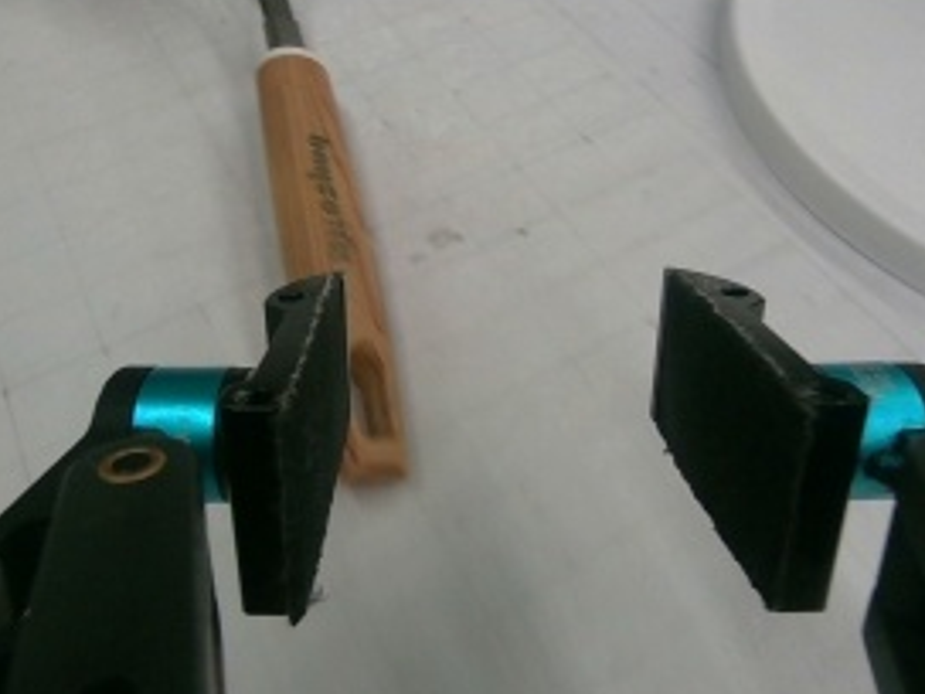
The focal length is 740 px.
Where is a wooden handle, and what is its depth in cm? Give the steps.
Pixel: (324, 243)
Edge pixels: (291, 275), (373, 254)
Apparent span = sqrt((373 - 291)^2 + (275 - 254)^2) = 85 px
Physical span: about 1.9 cm
Depth = focal length * physical span / apparent span = 740 * 1.9 / 85 = 16.5 cm
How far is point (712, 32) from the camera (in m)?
0.244
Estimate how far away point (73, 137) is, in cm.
21.8
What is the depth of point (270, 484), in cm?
7.3
